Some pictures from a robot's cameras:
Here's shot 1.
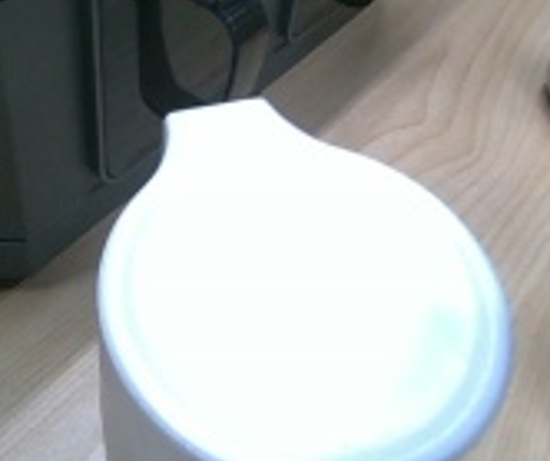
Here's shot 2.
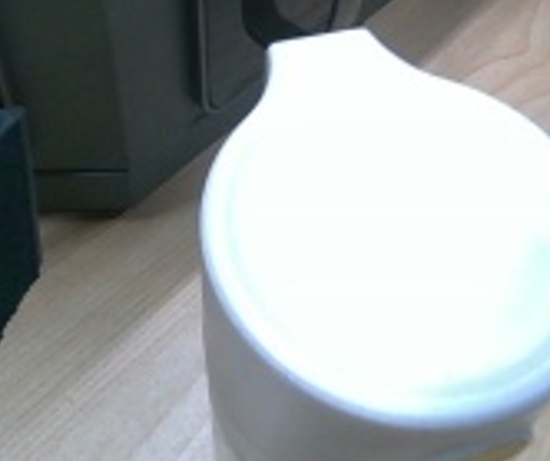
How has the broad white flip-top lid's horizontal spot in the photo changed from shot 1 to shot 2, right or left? Right.
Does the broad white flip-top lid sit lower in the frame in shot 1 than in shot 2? Yes.
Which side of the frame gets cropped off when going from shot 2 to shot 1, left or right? Left.
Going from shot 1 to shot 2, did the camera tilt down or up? Down.
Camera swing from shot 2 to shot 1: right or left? Right.
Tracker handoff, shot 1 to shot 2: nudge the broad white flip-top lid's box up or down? Up.
